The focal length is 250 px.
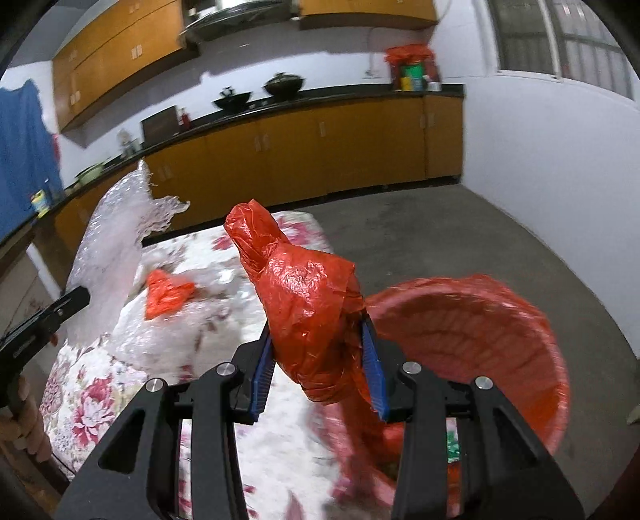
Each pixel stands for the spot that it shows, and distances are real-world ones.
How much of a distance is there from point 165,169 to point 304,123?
105.3cm

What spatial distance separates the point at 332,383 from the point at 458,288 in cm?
25.6

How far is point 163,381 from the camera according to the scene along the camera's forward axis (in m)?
0.064

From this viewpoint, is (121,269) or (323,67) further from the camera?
(323,67)

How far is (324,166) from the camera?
5.355 ft

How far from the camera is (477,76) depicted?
3.614 ft

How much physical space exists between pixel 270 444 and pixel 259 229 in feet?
0.608

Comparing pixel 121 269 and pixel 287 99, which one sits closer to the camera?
pixel 121 269

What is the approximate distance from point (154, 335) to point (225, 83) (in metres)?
2.156

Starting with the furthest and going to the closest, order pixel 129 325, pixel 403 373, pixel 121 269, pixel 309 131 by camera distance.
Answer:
pixel 309 131 > pixel 129 325 > pixel 121 269 > pixel 403 373

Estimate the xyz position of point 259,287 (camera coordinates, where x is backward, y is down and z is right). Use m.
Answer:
(-0.112, 0.013, -0.028)

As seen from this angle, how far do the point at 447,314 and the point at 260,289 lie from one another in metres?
0.287

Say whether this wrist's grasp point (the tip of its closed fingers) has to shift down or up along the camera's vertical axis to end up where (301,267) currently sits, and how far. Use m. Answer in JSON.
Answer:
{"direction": "up", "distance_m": 0.033}

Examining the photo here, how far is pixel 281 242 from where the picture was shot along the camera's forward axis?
0.416ft

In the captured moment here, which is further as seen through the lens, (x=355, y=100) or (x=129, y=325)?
(x=355, y=100)

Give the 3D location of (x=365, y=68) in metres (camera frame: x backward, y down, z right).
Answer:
(-1.653, -1.680, 0.407)

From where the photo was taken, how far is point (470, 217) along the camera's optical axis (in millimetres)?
1358

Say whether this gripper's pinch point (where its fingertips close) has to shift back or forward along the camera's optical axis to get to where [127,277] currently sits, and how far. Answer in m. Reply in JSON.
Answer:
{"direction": "forward", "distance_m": 0.059}

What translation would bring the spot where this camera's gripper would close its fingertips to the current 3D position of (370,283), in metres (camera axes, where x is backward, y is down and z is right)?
(-0.933, 0.068, 0.223)

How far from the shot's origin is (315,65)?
161.3cm

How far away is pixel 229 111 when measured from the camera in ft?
5.002

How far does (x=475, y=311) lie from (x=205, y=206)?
5.954 feet

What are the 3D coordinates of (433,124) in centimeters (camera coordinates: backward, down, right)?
(-149.0, -100.7, 84.3)

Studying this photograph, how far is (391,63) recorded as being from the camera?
1547 mm

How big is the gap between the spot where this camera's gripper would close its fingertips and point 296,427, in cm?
12.6

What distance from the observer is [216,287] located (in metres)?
0.345

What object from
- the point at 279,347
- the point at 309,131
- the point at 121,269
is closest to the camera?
the point at 279,347
